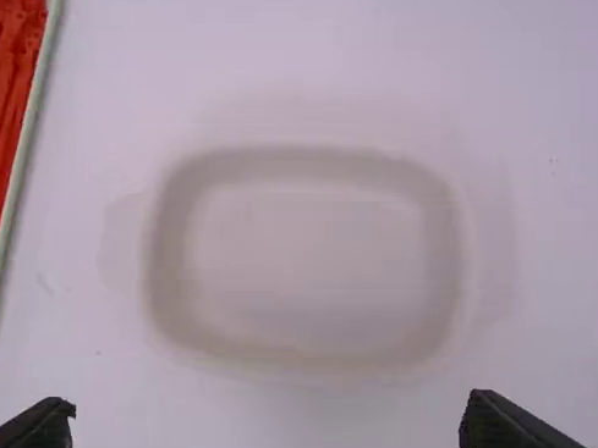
[INFO] 3D distance between the point at [361, 151] and the point at [526, 27] (inches): 6.3
[INFO] Euclidean distance the point at [5, 32] to the point at [12, 67] (inches): 1.3
[INFO] the point at [12, 67] distance to camera (inches): 13.4
[INFO] estimated depth of the point at [210, 260] (inches): 12.5
[INFO] point-to-point distance the point at [154, 244]–the point at [210, 260] (inches): 1.7
[INFO] depth of the point at [439, 95] (inches): 13.4
[INFO] nearest to cam (the point at [154, 244]|the point at [5, 32]): point at [154, 244]
[INFO] farther target (the point at [361, 151], the point at [526, 27]): point at [526, 27]
